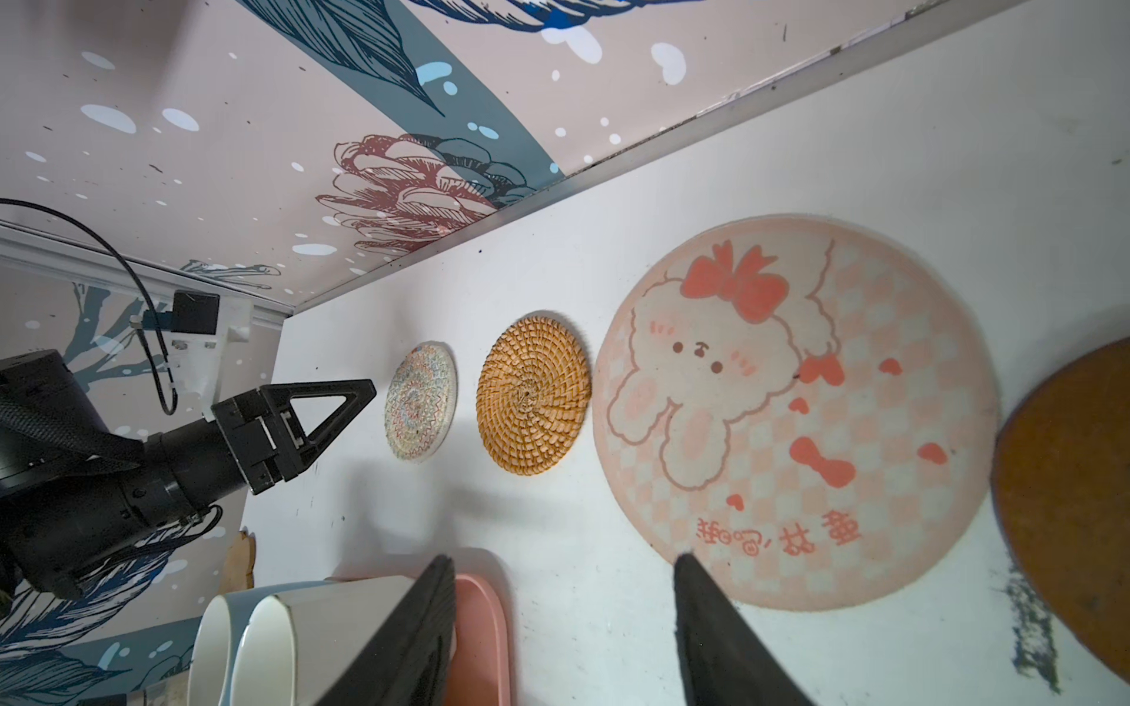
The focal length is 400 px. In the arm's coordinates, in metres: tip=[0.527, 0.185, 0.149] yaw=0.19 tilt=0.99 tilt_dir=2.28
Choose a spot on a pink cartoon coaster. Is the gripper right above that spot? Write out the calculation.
Pink cartoon coaster: at (795, 415)
Going straight down, the gripper lands at: (722, 535)
Offset right in the picture ≈ 0.041 m
Offset up in the picture ≈ 0.049 m
Picture right, in the arm's axes = (cos(yaw), sin(yaw)) = (cos(0.19), sin(0.19)) = (0.982, 0.189)
Picture up, in the arm's axes = (-sin(yaw), cos(yaw)) = (-0.189, 0.982)
Move = offset right × picture right + offset up × picture up = 0.041 × (0.982, 0.189) + 0.049 × (-0.189, 0.982) = (0.031, 0.056) m
New position = tip + move = (0.527, 0.185) + (0.031, 0.056) = (0.558, 0.241) m
Length of the move = √(0.031² + 0.056²) = 0.064 m
Lined up (within 0.02 m)? 0.064 ≥ 0.02, so no
